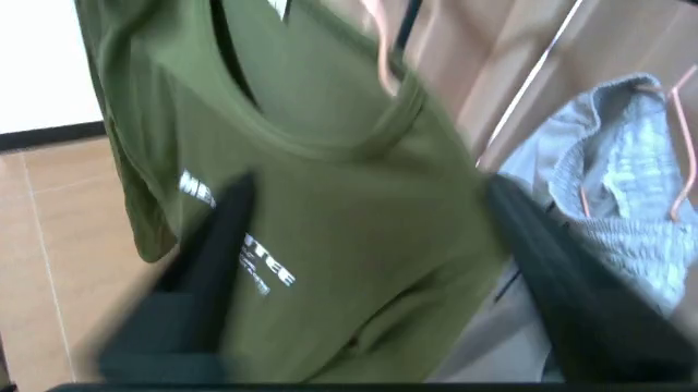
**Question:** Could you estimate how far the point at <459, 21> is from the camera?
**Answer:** 60.2 cm

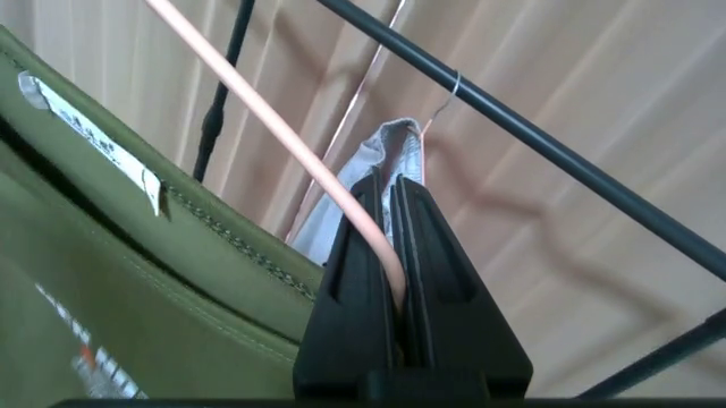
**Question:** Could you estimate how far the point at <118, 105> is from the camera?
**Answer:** 105.4 cm

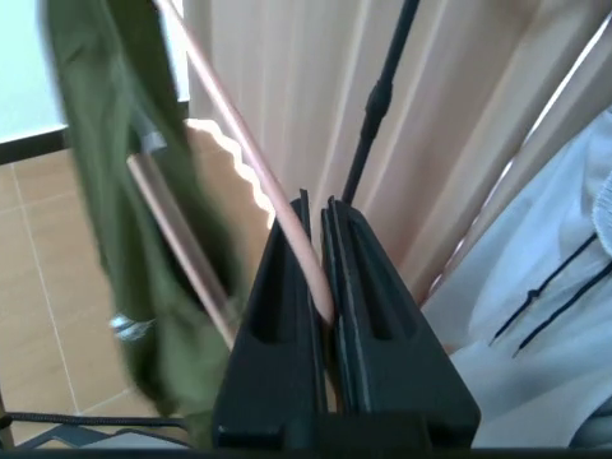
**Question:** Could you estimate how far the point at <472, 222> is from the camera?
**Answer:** 71.0 cm

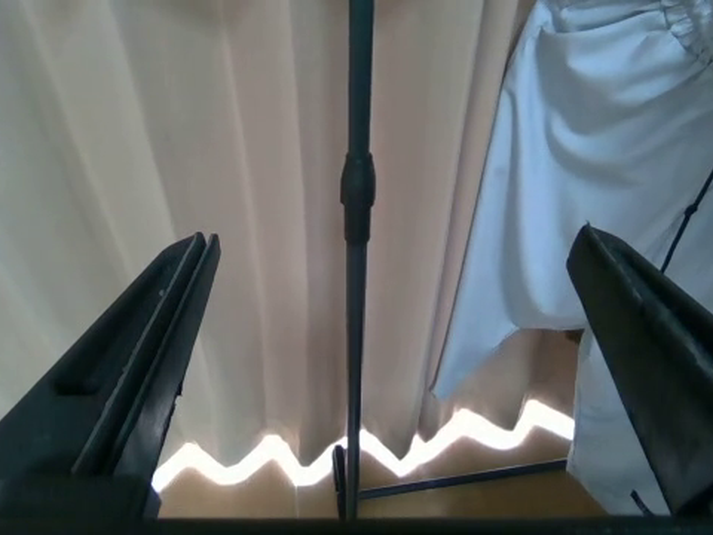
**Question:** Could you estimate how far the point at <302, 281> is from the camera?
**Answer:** 81.7 cm

